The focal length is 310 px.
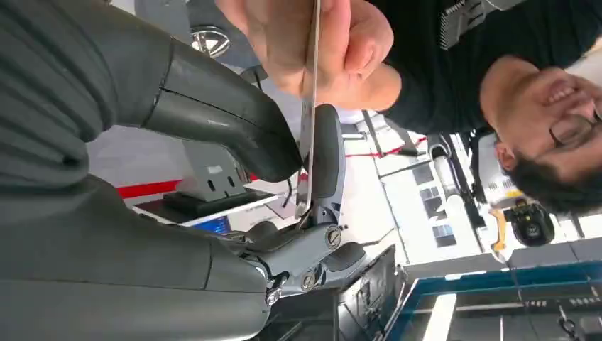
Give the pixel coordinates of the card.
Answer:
[310,106]

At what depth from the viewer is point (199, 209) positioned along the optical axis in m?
1.141

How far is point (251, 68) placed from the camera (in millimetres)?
2383

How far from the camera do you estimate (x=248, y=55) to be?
2.156m

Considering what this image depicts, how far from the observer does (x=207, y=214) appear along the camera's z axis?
1.109m

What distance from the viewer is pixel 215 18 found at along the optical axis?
1.658m
